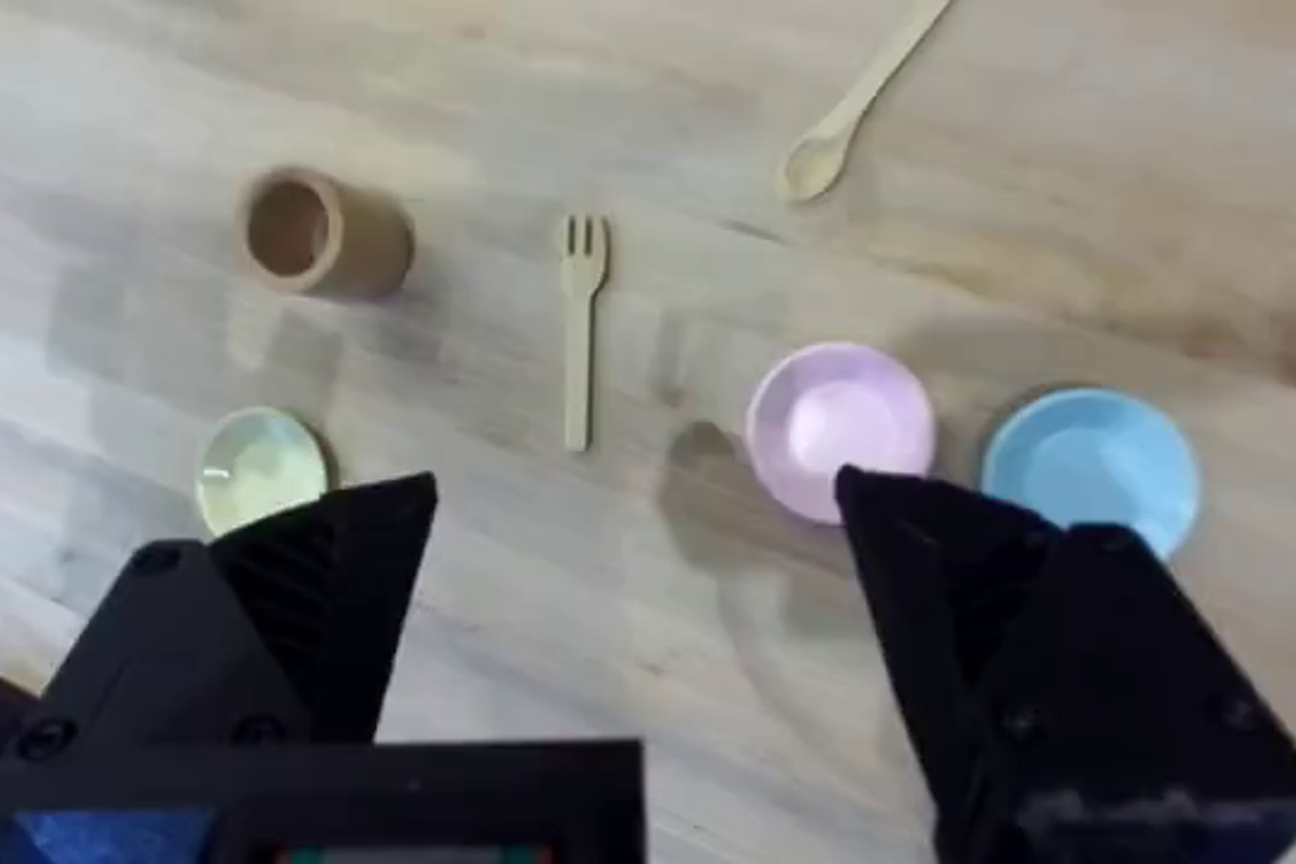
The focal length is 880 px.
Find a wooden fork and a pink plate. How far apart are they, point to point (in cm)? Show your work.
Wooden fork: pixel (582, 231), depth ~ 42.1 cm
Pink plate: pixel (838, 416), depth ~ 38.4 cm
Offset in the image plane ~ 14.5 cm
Depth offset = 42.1 - 38.4 = 3.7 cm
Total distance = sqrt(offset in the image plane**2 + depth offset**2) = sqrt(14.5**2 + 3.7**2) = 15.0 cm
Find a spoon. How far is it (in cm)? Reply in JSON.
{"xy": [817, 157], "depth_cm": 38.8}
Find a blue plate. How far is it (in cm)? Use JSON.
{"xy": [1088, 454], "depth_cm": 35.7}
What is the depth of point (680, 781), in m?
0.415
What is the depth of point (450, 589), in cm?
44.7
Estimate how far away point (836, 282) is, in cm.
39.0
